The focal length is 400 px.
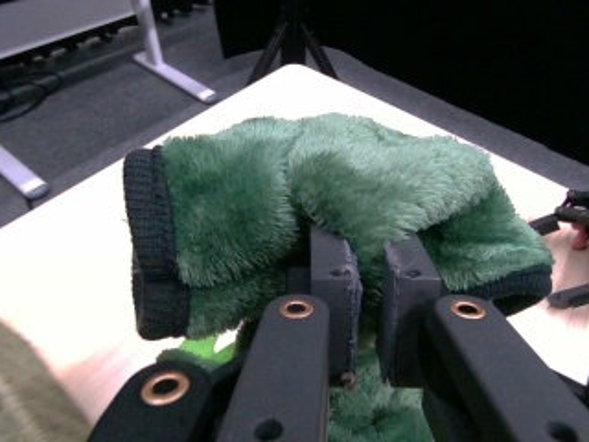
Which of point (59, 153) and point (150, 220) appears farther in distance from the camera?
point (59, 153)

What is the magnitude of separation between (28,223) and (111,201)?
3.28 inches

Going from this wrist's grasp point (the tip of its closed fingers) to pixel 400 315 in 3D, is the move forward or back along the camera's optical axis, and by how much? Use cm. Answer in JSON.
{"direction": "back", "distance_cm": 3.5}

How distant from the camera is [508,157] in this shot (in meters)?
1.389

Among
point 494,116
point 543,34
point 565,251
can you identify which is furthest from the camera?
point 494,116

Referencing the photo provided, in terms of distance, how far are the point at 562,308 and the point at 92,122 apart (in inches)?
66.45

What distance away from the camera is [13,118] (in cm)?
161.1

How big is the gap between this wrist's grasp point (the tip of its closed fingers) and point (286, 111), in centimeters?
50.5

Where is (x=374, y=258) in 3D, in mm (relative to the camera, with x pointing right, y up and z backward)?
(19, -9, -91)

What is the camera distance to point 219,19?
1.520 meters

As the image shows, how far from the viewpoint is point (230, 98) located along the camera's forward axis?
60.4cm

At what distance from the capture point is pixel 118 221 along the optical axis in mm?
447

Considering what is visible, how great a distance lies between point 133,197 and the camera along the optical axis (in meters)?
0.101

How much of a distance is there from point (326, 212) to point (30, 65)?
2203mm

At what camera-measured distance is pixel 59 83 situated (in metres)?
1.768

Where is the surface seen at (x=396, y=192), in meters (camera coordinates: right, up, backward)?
(0.024, 0.007, -0.093)

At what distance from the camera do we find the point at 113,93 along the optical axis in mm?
1741

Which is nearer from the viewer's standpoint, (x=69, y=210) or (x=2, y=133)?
(x=69, y=210)

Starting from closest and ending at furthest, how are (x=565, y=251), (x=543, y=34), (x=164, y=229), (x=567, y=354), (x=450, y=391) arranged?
(x=450, y=391) < (x=164, y=229) < (x=567, y=354) < (x=565, y=251) < (x=543, y=34)

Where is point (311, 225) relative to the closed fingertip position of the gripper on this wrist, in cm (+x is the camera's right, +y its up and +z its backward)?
(-1.3, 0.6, 1.4)

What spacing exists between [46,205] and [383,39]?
4.708 ft

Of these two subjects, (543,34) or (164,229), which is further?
(543,34)

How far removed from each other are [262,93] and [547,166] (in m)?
1.212

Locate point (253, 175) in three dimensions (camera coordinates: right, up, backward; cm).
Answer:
(-1.0, 1.2, -10.4)

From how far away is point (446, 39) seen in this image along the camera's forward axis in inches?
53.90

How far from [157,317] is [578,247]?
19.06 inches

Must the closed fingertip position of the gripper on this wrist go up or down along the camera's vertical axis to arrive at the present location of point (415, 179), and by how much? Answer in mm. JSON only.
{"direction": "up", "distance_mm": 17}
